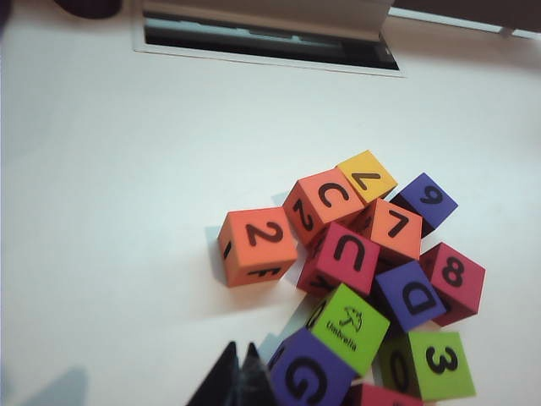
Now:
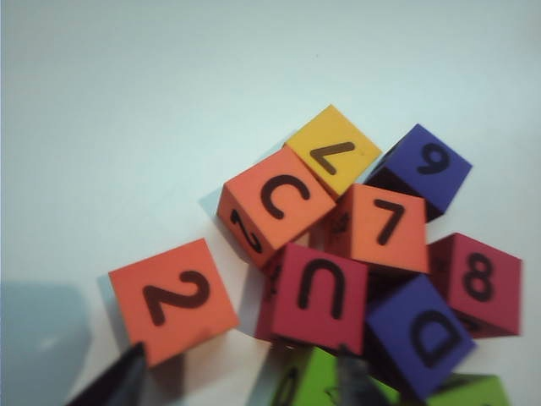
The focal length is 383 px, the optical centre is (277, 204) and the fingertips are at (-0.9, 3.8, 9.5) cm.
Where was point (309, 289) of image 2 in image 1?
[342, 250]
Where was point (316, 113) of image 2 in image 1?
[357, 153]
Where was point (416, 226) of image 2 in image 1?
[414, 231]
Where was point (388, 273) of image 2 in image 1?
[392, 259]
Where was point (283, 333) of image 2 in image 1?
[323, 270]
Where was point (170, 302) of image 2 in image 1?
[260, 236]
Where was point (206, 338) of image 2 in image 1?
[278, 260]
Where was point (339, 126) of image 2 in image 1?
[372, 163]
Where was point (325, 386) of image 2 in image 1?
[345, 305]
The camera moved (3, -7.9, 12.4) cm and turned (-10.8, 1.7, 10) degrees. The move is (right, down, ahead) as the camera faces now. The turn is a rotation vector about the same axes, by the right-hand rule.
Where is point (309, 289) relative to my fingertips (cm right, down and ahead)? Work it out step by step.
Same point in image 1: (342, 250)
Lens distortion: small
With the camera's turn undone = (342, 250) rotated by (10.8, -1.7, -10) degrees = (331, 167)
Disparity in y = 167 - 289 = -122 px
Pixels from centre = 167 - 204 = -37 px
Depth = (focal length * move down - pixels from centre * move ahead) / disparity = (383 * (-7.9) - (-37) * 12.4) / (-122) = (-3025.7 - (-458.8)) / (-122) = -2566.9 / (-122) = 21.0 cm
Right of the camera = (x - centre x) * depth / focal length = (309 - 277) * 21.0 / 383 = 1.8 cm
Down from the camera = (y - centre y) * depth / focal length = (289 - 204) * 21.0 / 383 = 4.7 cm
Offset = (right, down, depth) - fingertips = (1.8, 4.7, 21.0) - (-0.9, 3.8, 9.5) = (2.7, 0.9, 11.5) cm
Between the fingers? no
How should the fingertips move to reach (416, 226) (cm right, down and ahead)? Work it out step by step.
Same point in image 1: (414, 231)
Lens distortion: small
With the camera's turn undone = (414, 231) rotated by (10.8, -1.7, -10) degrees = (399, 136)
Disparity in y = 136 - 226 = -90 px
Pixels from centre = 136 - 204 = -68 px
Depth = (focal length * move down - pixels from centre * move ahead) / disparity = (383 * (-7.9) - (-68) * 12.4) / (-90) = (-3025.7 - (-843.2)) / (-90) = -2182.5 / (-90) = 24.2 cm
Right of the camera = (x - centre x) * depth / focal length = (416 - 277) * 24.2 / 383 = 8.8 cm
Down from the camera = (y - centre y) * depth / focal length = (226 - 204) * 24.2 / 383 = 1.4 cm
Offset = (right, down, depth) - fingertips = (8.8, 1.4, 24.2) - (-0.9, 3.8, 9.5) = (9.7, -2.4, 14.7) cm
Between the fingers? no
